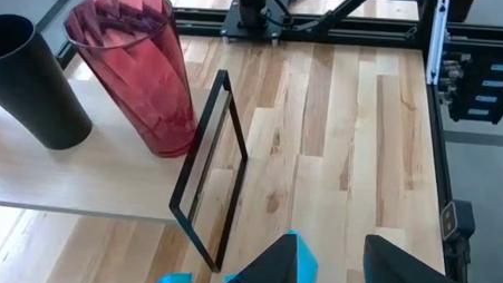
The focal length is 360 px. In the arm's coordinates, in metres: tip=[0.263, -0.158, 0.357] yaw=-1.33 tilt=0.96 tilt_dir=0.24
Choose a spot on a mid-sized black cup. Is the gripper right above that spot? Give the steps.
Mid-sized black cup: pixel (17, 81)
Spot straight below the gripper: below the image
Error right in the image: about -0.283 m
Error up in the image: about 0.231 m
Image right, in the arm's axes = (cos(yaw), sin(yaw)) = (cos(-1.33), sin(-1.33)) = (0.238, -0.971)
Image up, in the arm's axes = (-sin(yaw), cos(yaw)) = (0.971, 0.238)
Move = error right * image right + error up * image up = -0.283 * (0.238, -0.971) + 0.231 * (0.971, 0.238) = (0.157, 0.330) m
Target = tip + move = (0.263, -0.158) + (0.157, 0.330) = (0.420, 0.172) m
Length of the move = sqrt(0.157^2 + 0.330^2) = 0.365 m
Lined up (within 0.02 m)? 0.365 >= 0.02, so no
